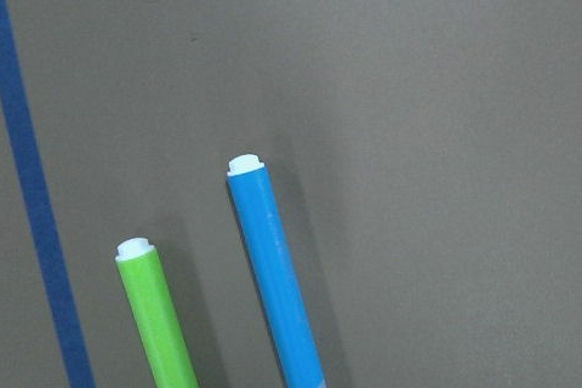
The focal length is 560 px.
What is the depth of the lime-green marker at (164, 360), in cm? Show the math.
Real size ≈ 1.4 cm
Opposite edges: (151, 365), (186, 354)
Apparent size = √((186 - 151)² + (365 - 354)²) = 37 px
Distance = focal length · real size / apparent size = 560 · 1.4 / 37 = 21.2 cm
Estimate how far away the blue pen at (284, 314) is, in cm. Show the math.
Real size ≈ 1.5 cm
Opposite edges: (268, 319), (303, 309)
Apparent size = √((303 - 268)² + (319 - 309)²) = 36 px
Distance = focal length · real size / apparent size = 560 · 1.5 / 36 = 23.3 cm
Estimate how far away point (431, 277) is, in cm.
24.1
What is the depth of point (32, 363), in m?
0.230
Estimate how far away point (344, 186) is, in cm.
23.5
